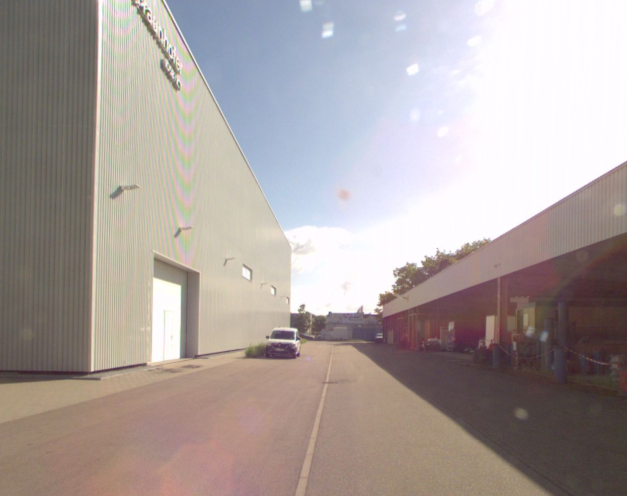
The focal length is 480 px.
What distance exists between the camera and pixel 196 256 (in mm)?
24927

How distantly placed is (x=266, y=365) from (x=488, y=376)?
1034 cm

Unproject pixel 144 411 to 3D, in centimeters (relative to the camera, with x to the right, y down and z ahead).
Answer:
(-307, 293, 855)

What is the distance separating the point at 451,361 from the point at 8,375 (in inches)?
732

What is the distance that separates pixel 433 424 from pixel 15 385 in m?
10.5

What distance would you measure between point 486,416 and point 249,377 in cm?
960

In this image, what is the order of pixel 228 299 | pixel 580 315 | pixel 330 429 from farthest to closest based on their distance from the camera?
pixel 228 299, pixel 580 315, pixel 330 429

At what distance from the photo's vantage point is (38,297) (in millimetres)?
14372

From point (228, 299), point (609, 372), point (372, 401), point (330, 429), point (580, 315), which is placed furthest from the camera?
point (228, 299)

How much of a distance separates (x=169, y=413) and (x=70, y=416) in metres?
1.55

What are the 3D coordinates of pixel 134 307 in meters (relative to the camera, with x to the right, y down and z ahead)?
(-6.31, 2.11, 17.24)

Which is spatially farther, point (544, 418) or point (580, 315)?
point (580, 315)

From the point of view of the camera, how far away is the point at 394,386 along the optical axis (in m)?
13.3

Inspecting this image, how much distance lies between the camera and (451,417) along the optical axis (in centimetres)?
800

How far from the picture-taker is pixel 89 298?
14233mm

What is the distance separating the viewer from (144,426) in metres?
7.28

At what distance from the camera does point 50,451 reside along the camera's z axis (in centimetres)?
555

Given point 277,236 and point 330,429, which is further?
point 277,236

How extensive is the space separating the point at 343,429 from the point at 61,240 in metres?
11.1

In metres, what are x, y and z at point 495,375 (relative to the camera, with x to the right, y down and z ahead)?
(6.18, 4.26, 15.63)

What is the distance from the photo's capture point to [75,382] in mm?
12807

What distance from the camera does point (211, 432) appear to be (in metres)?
6.92
